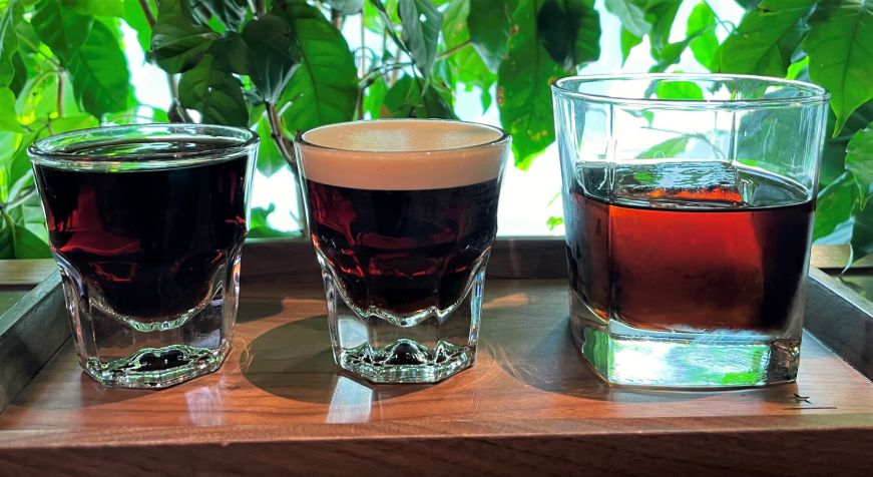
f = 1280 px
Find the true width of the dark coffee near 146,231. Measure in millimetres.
Roughly 65 millimeters.
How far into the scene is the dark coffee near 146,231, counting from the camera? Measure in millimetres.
The dark coffee near 146,231 sits about 428 millimeters away.
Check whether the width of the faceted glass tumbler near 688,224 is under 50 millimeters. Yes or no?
no
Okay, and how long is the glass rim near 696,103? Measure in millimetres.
close to 90 millimeters
